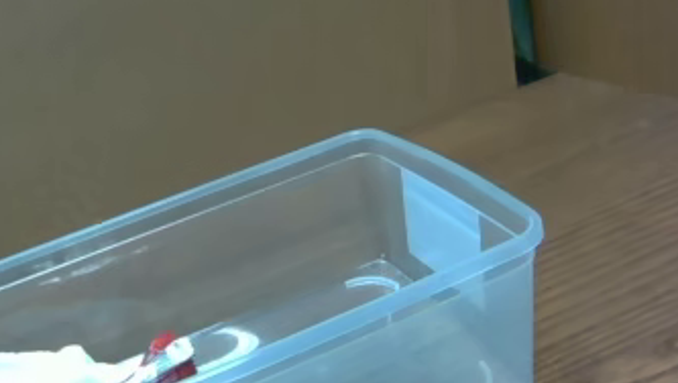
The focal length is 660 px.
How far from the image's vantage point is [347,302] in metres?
0.45

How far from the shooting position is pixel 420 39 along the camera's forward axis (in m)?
0.68

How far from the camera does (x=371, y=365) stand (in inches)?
11.60

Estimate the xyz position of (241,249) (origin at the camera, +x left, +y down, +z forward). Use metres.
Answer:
(0.067, 0.040, 0.446)

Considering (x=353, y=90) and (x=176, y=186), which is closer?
(x=176, y=186)

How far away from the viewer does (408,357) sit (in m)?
0.30

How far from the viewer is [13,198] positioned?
0.56m

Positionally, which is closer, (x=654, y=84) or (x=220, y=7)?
(x=220, y=7)

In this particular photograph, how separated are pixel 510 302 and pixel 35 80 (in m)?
0.43

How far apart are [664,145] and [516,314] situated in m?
0.31

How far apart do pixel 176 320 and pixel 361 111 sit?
322mm

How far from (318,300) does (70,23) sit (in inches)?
12.32

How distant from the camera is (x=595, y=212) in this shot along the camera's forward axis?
0.50 metres

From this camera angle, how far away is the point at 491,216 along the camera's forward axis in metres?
0.34

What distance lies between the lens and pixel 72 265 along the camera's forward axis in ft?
1.30

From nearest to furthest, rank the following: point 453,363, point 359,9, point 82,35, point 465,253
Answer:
point 453,363 → point 465,253 → point 82,35 → point 359,9

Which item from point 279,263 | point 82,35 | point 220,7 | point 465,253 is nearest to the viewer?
point 465,253

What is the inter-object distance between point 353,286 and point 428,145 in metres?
0.24

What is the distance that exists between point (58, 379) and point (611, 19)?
577mm

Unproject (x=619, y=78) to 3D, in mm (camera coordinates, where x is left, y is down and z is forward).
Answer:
(-263, -108, 683)

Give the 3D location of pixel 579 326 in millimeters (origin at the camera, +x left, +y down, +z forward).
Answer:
(-130, 75, 392)

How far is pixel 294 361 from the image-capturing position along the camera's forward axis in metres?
0.27

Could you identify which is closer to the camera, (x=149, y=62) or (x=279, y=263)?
(x=279, y=263)
